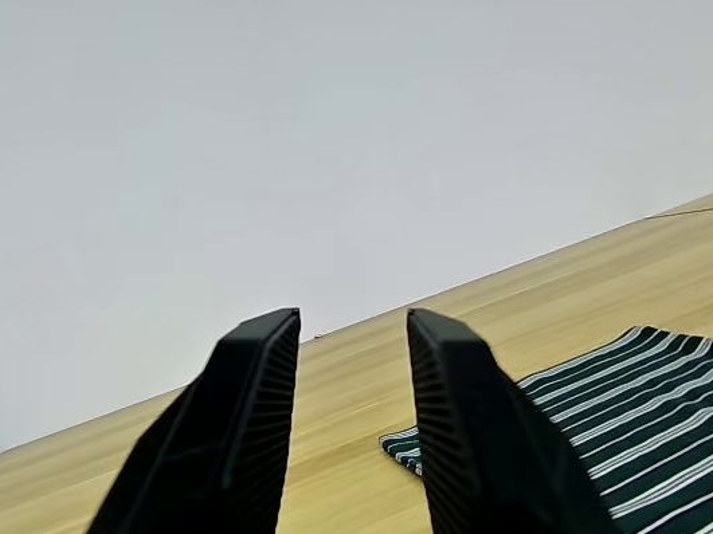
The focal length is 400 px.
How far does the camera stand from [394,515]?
28.7 cm

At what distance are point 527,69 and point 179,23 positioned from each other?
0.601 m

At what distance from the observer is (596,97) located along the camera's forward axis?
2.570 ft

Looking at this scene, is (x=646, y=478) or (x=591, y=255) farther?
(x=591, y=255)

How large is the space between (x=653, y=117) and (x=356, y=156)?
22.60 inches

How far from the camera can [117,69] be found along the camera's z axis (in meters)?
0.658

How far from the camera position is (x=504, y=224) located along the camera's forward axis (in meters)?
0.796

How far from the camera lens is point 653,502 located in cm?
24.0

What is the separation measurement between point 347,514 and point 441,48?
2.385 ft

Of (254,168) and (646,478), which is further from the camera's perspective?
(254,168)

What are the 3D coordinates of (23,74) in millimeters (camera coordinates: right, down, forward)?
(-538, -311, 643)

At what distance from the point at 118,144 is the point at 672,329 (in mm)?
803

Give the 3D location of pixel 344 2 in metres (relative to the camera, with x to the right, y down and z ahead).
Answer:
(-0.021, -0.442, 0.693)

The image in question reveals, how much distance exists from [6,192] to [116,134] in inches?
8.31

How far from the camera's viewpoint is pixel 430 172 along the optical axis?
76.2 cm

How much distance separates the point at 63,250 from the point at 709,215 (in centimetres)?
115.4

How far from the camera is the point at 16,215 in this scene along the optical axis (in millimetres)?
671

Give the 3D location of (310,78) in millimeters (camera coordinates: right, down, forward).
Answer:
(-79, -323, 705)

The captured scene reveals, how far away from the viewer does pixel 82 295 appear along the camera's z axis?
0.708 metres

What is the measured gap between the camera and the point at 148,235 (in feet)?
2.329
